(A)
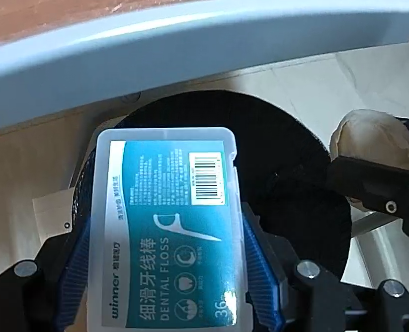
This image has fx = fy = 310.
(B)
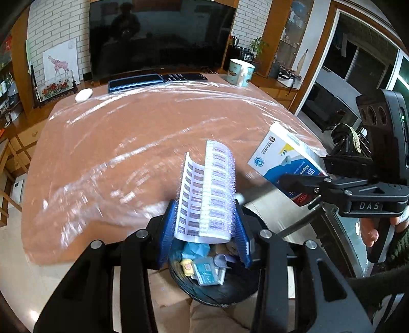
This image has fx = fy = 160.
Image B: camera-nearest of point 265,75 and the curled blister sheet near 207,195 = the curled blister sheet near 207,195
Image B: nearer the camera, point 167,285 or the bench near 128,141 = point 167,285
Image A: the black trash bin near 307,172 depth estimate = 27.9 cm
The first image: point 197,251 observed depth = 9.8 cm
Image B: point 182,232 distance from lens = 8.4 cm
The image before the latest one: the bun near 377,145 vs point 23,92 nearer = point 23,92
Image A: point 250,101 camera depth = 28.0 cm
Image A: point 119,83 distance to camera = 11.8 cm
